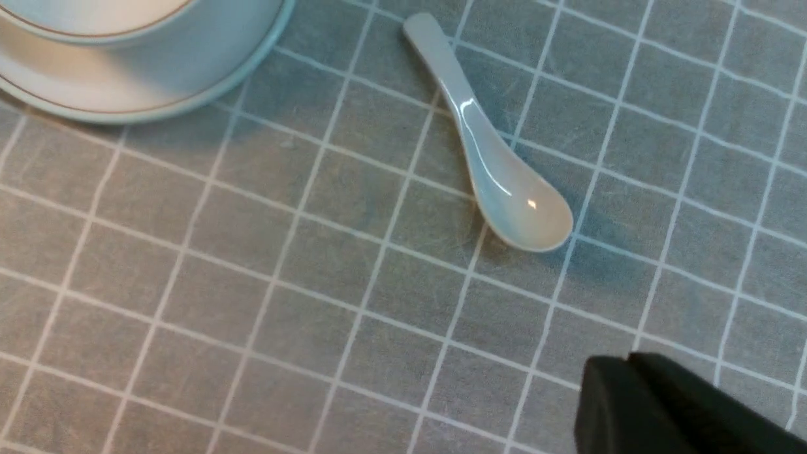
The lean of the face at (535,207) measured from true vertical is 63°.
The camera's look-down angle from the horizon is 82°.
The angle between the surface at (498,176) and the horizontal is 12°.
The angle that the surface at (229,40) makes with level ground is 4°.
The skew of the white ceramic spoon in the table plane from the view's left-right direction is 58°.
